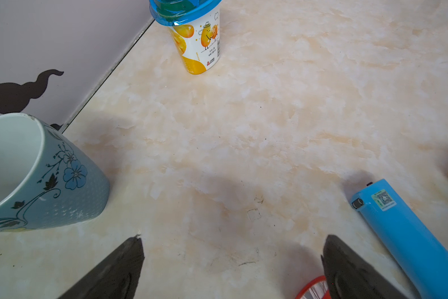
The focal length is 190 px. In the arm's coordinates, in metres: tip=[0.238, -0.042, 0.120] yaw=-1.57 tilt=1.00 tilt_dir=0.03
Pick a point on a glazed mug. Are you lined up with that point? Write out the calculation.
Glazed mug: at (12, 172)
Spot straight below the gripper: (234, 254)
Gap right in the image ≈ -0.206 m
Gap up in the image ≈ 0.064 m
Image right, in the arm's axes = (cos(yaw), sin(yaw)) = (cos(-1.57), sin(-1.57)) = (0.001, -1.000)
Image up, in the arm's axes = (-sin(yaw), cos(yaw)) = (1.000, 0.001)
Move = gap right × image right + gap up × image up = -0.206 × (0.001, -1.000) + 0.064 × (1.000, 0.001) = (0.064, 0.206) m
New position = tip + move = (0.238, -0.042) + (0.064, 0.206) = (0.302, 0.164) m
Length of the move = √(0.064² + 0.206²) = 0.216 m
Lined up (within 0.02 m)? 0.216 ≥ 0.02, so no
